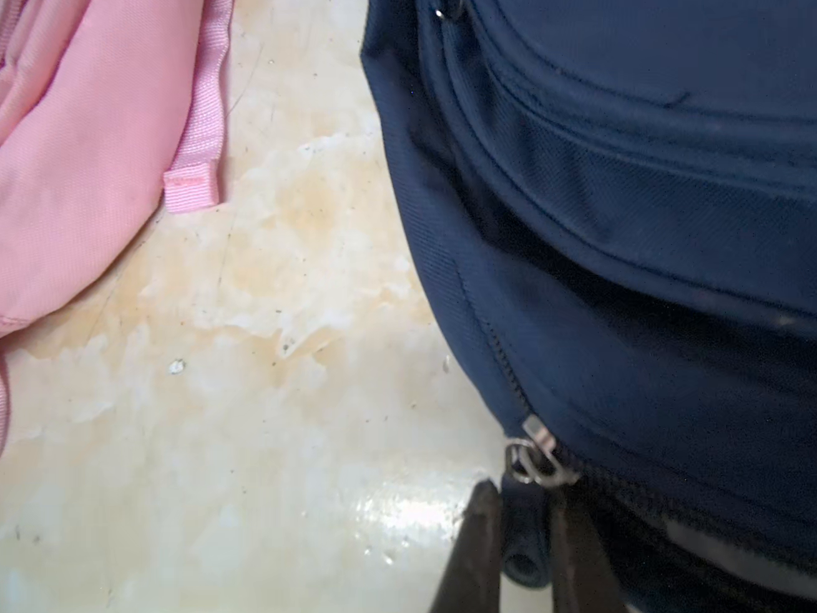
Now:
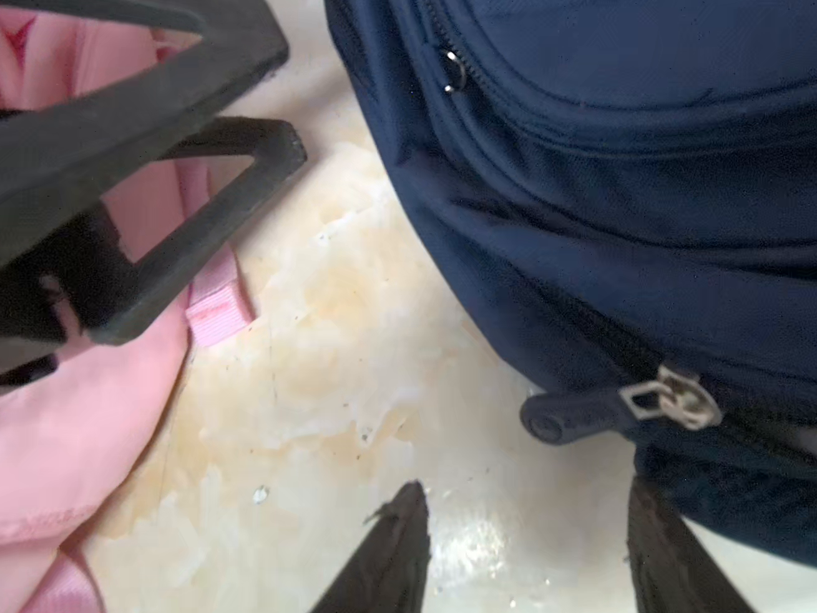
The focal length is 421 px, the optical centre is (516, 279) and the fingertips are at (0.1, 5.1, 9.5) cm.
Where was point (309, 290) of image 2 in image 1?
[281, 194]
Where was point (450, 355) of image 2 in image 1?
[387, 298]
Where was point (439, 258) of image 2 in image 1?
[400, 204]
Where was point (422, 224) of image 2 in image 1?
[390, 164]
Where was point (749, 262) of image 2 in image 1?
[680, 300]
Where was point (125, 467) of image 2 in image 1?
[64, 296]
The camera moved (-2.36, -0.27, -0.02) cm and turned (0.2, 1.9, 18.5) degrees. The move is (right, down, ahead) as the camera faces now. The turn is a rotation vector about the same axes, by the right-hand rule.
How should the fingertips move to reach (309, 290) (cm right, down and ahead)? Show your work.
In image 1: (281, 194)
Lens distortion: small
Without the rotation = (281, 194) rotated by (-0.2, -1.9, -18.5) degrees = (248, 277)
Disparity in x = 248 − 309 = -61 px
Pixels from centre = 248 − 516 = -268 px
Depth = (focal length × move right − pixels from centre × move ahead) / disparity = (421 × (-2.36) − (-268) × (-0.02)) / (-61) = (-993.56 − 5.36) / (-61) = -998.92 / (-61) = 16.4 cm
Right of the camera = (x − centre x) × depth / focal length = (309 − 516) × 16.4 / 421 = -8.1 cm
Down from the camera = (y − centre y) × depth / focal length = (290 − 279) × 16.4 / 421 = 0.4 cm
Offset = (right, down, depth) − fingertips = (-8.1, 0.4, 16.4) − (0.1, 5.1, 9.5) = (-8.2, -4.7, 6.9) cm
If I closed now, would that point be between the fingertips? no
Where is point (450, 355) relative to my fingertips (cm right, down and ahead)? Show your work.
In image 1: (387, 298)
Lens distortion: small
Without the rotation = (387, 298) rotated by (-0.2, -1.9, -18.5) degrees = (385, 342)
Disparity in x = 385 − 450 = -65 px
Pixels from centre = 385 − 516 = -131 px
Depth = (focal length × move right − pixels from centre × move ahead) / disparity = (421 × (-2.36) − (-131) × (-0.02)) / (-65) = (-993.56 − 2.62) / (-65) = -996.18 / (-65) = 15.3 cm
Right of the camera ≈ -2.4 cm
Down from the camera ≈ 2.6 cm
Offset = (right, down, depth) − fingertips = (-2.4, 2.6, 15.3) − (0.1, 5.1, 9.5) = (-2.5, -2.5, 5.8) cm
If I closed now, would that point be between the fingertips? no
